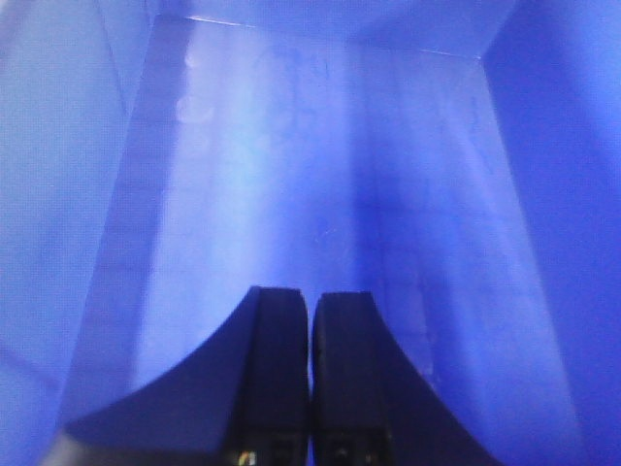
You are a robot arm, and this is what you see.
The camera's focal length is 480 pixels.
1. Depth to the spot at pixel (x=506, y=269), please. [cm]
35.3 centimetres.
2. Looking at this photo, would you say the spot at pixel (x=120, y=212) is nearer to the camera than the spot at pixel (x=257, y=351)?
No.
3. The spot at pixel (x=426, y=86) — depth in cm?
43.9 centimetres.
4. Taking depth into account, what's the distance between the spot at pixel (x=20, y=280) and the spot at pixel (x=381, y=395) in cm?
18.9 centimetres.
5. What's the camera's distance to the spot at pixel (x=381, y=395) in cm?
7.7 centimetres.
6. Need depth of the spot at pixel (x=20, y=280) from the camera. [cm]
21.1 centimetres.
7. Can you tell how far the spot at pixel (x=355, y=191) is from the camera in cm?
36.8 centimetres.
